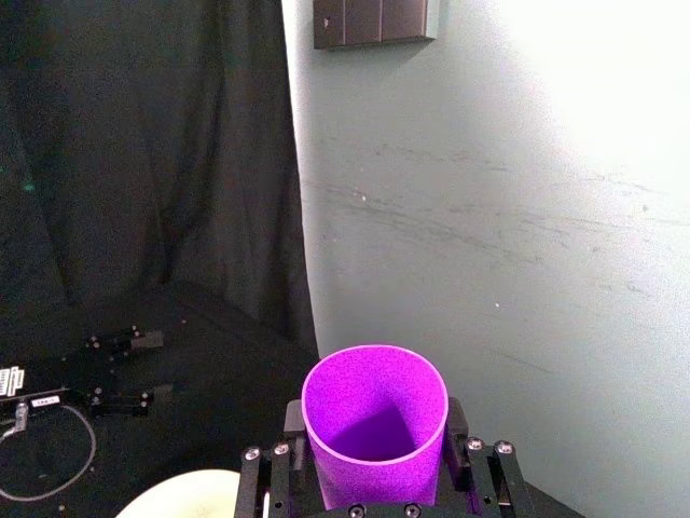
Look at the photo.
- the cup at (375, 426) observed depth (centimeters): 16.9
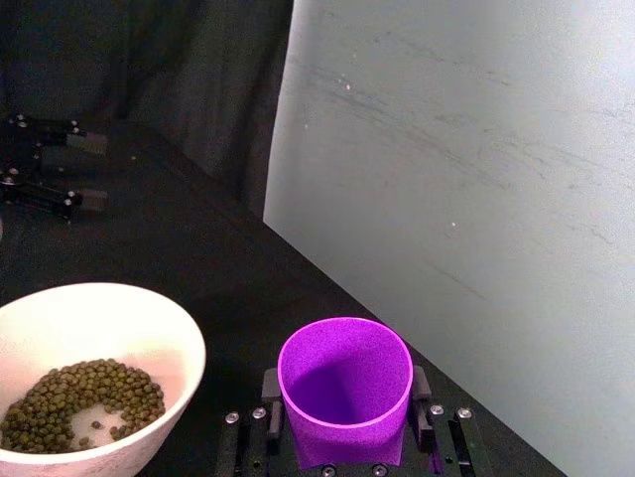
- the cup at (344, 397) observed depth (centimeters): 17.2
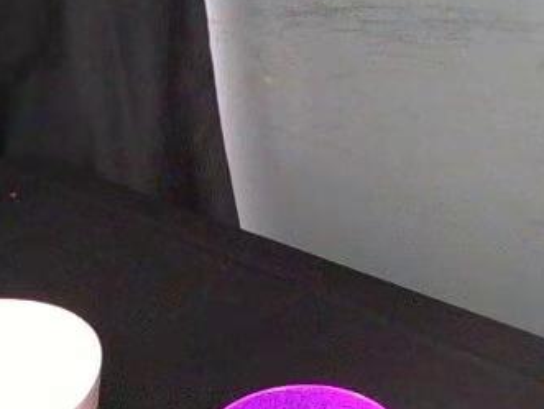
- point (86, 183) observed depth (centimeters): 71.8
